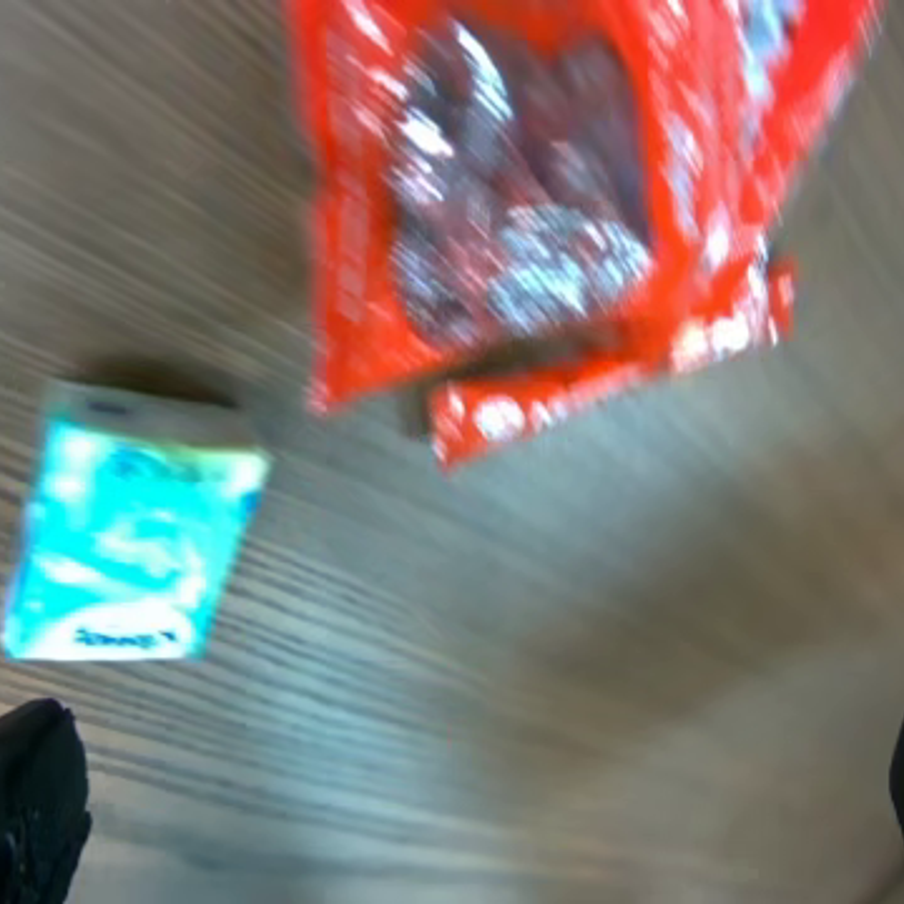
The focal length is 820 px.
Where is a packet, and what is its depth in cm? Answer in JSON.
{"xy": [154, 463], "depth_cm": 20.1}
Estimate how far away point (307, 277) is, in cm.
22.4
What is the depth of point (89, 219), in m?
0.190
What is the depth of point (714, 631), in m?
0.435
